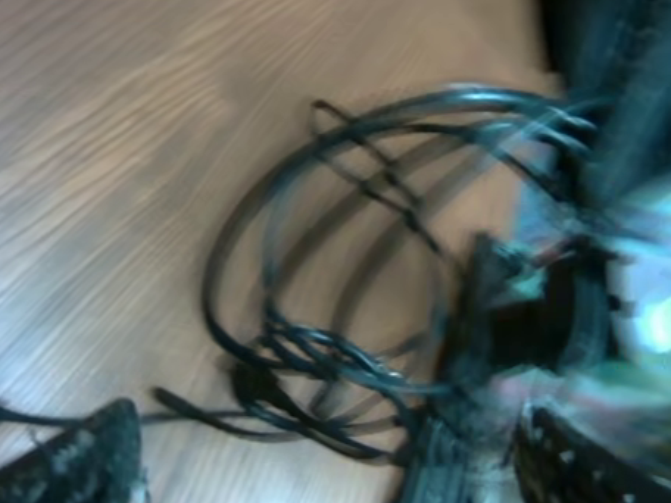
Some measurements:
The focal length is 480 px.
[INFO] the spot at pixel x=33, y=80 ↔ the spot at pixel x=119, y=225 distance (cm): 10.7
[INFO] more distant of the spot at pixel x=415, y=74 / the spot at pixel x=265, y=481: spot at pixel x=415, y=74
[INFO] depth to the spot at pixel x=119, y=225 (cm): 31.3
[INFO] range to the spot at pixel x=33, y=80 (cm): 30.5
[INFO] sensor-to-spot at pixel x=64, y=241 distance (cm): 28.8
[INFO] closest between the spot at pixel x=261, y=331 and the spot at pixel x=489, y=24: spot at pixel x=261, y=331
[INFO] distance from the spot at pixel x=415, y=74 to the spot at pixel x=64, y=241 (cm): 46.9
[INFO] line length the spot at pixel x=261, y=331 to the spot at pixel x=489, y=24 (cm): 70.0
